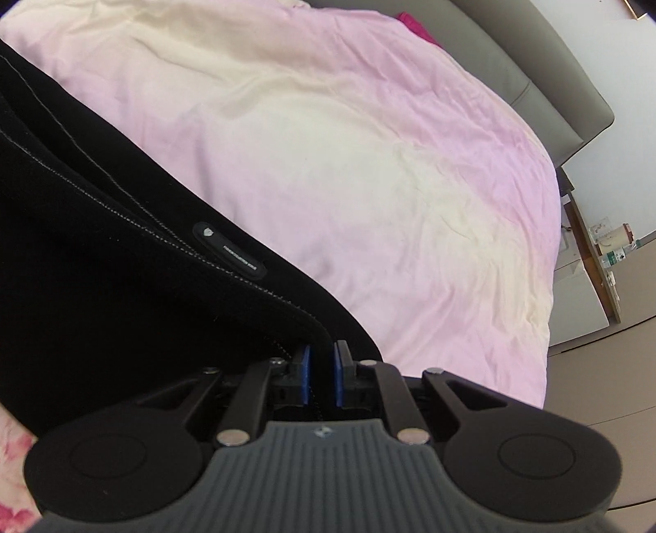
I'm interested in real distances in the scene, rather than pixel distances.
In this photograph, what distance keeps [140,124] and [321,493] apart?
1.068 feet

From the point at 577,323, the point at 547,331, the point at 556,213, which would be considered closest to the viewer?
the point at 547,331

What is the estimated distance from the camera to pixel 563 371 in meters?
1.116

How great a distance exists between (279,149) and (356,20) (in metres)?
0.313

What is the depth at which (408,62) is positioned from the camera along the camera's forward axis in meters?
0.417

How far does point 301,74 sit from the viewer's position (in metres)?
0.355

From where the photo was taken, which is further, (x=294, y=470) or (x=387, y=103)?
(x=387, y=103)

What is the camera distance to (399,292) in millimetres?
294

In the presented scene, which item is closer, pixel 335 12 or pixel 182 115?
pixel 182 115

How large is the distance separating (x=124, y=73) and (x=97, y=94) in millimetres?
46

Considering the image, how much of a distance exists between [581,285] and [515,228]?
70.3cm

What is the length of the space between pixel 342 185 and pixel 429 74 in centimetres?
33.6

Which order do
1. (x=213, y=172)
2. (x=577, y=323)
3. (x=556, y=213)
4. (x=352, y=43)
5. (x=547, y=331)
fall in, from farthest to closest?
(x=577, y=323)
(x=556, y=213)
(x=547, y=331)
(x=352, y=43)
(x=213, y=172)

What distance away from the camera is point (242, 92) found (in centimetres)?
31.1

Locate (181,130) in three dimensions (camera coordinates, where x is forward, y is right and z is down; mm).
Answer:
(256, -144, -145)

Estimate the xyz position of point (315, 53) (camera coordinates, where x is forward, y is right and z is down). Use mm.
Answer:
(349, -15, -314)

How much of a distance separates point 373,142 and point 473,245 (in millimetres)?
198

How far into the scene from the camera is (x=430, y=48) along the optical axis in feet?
1.559

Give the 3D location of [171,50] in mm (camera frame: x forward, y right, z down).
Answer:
(274, -196, -288)

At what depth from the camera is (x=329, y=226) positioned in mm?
291

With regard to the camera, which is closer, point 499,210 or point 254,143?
point 254,143

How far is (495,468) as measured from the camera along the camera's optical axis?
4.3 cm

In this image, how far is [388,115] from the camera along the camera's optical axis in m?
0.409
